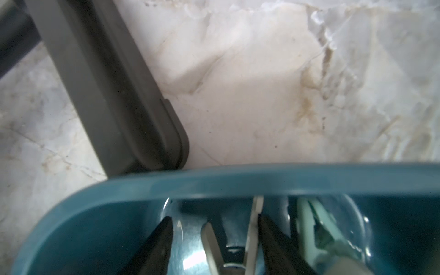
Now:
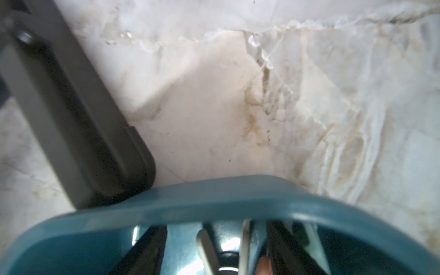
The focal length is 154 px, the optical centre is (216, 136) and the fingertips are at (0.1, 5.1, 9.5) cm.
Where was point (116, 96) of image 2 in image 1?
[152, 64]
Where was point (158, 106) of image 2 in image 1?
[198, 79]
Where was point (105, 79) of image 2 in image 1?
[140, 44]
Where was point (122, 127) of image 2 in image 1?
[159, 99]
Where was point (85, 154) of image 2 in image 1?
[126, 118]
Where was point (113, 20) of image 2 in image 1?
out of view
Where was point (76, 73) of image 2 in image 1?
[114, 29]
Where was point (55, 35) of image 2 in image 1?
out of view
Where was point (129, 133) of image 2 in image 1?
[166, 106]
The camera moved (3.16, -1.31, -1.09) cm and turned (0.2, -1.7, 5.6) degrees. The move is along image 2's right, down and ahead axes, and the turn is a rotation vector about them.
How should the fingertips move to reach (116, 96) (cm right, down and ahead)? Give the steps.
Match in image 1: (152, 64)
Lens distortion: small
Without the rotation = (152, 64) rotated by (-0.2, 1.7, -5.6) degrees = (151, 72)
Disparity in x = 151 − 116 = 35 px
Pixels from centre = 151 − 216 = -65 px
Depth = (focal length × move right − pixels from centre × move ahead) ÷ disparity = (154 × 3.16 − (-65) × (-1.09)) ÷ 35 = (486.64 − 70.85) ÷ 35 = 415.79 ÷ 35 = 11.9 cm
Right of the camera ≈ -7.7 cm
Down from the camera ≈ -2.9 cm
From the fingertips = (right, down, depth) − fingertips = (-7.7, -2.9, 11.9) − (0.1, 5.1, 9.5) = (-7.8, -8.0, 2.4) cm
Between the fingers? no
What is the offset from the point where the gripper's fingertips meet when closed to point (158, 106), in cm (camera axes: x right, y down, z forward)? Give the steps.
Match in image 1: (198, 79)
Lens distortion: small
Without the rotation = (198, 79) rotated by (-0.2, 1.7, -5.6) degrees = (197, 82)
Disparity in x = 197 − 158 = 39 px
Pixels from centre = 197 − 216 = -19 px
Depth = (focal length × move right − pixels from centre × move ahead) ÷ disparity = (154 × 3.16 − (-19) × (-1.09)) ÷ 39 = (486.64 − 20.71) ÷ 39 = 465.93 ÷ 39 = 11.9 cm
Right of the camera = (x − centre x) × depth ÷ focal length = (158 − 216) × 11.9 ÷ 154 = -4.5 cm
Down from the camera = (y − centre y) × depth ÷ focal length = (106 − 136) × 11.9 ÷ 154 = -2.3 cm
From the fingertips = (right, down, depth) − fingertips = (-4.5, -2.3, 11.9) − (0.1, 5.1, 9.5) = (-4.6, -7.4, 2.4) cm
Between the fingers? no
